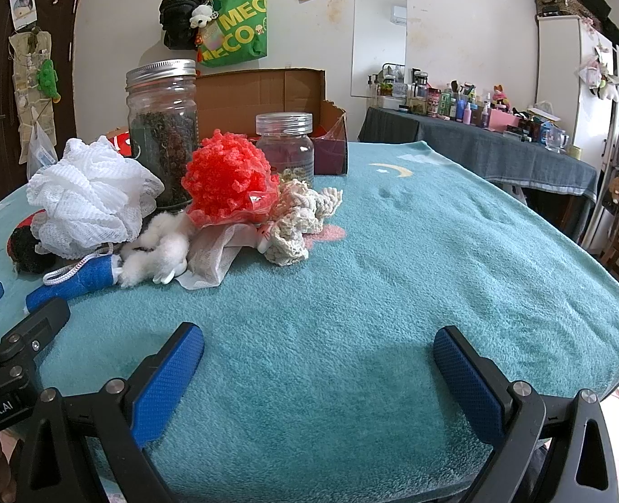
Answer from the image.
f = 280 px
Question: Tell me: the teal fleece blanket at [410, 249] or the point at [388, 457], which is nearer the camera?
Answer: The point at [388, 457]

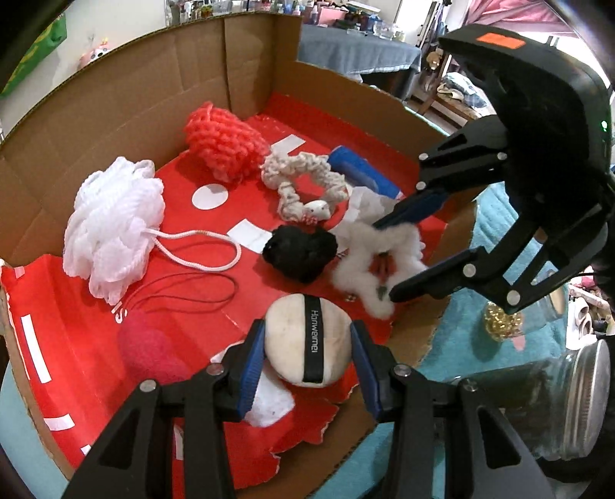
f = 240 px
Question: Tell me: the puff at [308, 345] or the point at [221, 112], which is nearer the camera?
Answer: The puff at [308, 345]

